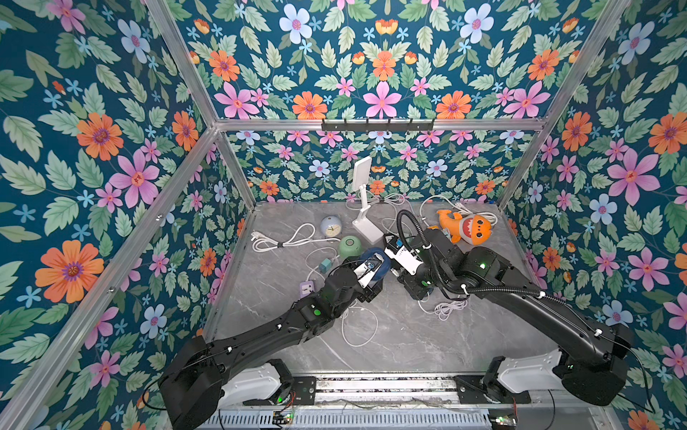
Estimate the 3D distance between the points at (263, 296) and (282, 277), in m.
0.095
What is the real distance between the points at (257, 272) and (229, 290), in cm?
11.6
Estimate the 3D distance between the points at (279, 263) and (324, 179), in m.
0.411
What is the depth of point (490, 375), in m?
0.659
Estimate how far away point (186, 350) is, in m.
0.431
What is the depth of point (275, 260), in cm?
104.0
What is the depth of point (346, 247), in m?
0.940
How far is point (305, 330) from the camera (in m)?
0.544
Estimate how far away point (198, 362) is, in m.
0.467
